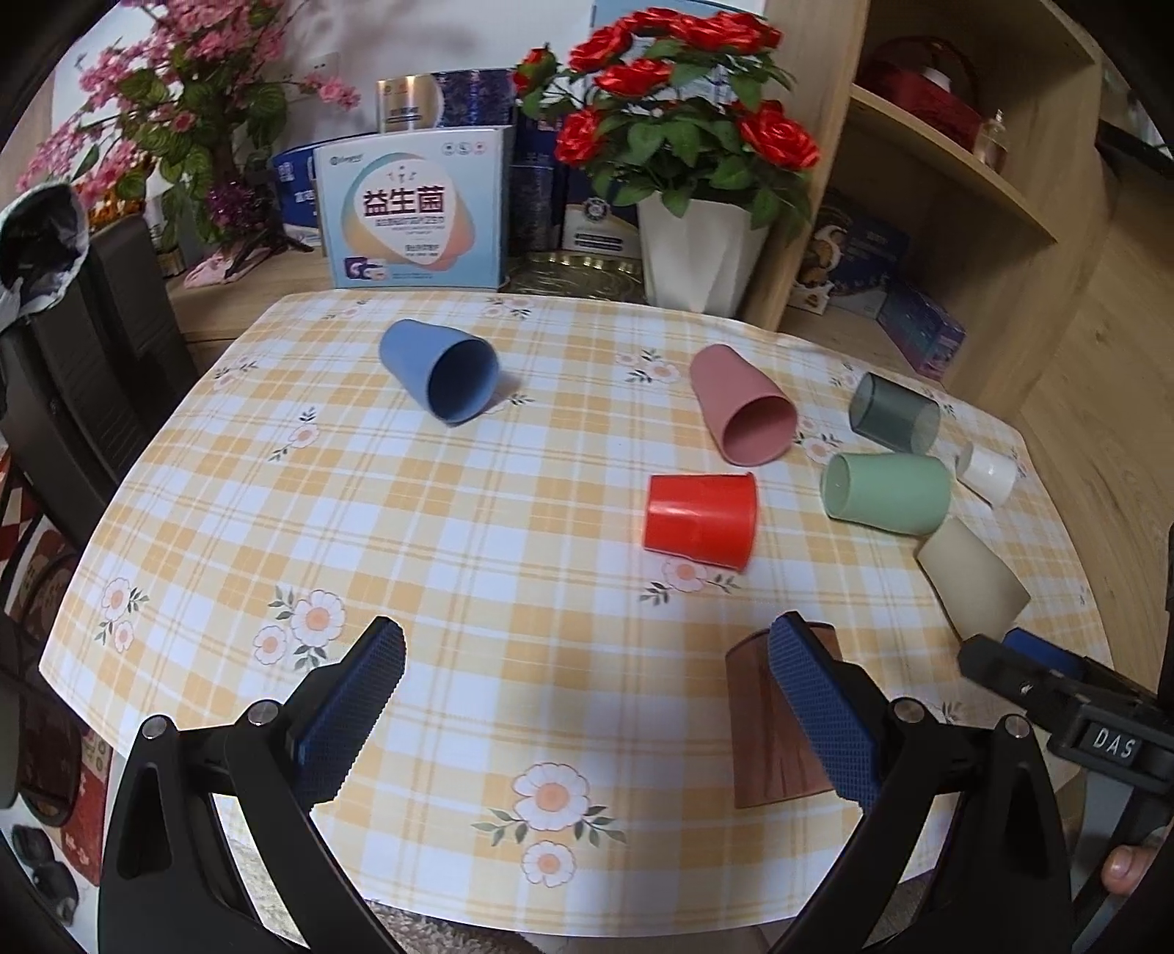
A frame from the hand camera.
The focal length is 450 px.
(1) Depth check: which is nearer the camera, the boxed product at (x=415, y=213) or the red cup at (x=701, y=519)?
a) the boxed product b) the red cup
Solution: b
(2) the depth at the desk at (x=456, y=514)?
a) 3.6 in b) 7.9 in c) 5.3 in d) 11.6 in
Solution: d
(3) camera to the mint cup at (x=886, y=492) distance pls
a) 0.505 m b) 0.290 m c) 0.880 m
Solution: b
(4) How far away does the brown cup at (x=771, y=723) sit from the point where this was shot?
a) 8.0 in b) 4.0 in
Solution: a
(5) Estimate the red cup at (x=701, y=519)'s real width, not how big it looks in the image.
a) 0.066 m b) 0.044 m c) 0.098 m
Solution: a
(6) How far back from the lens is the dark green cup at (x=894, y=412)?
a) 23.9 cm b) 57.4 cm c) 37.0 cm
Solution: c
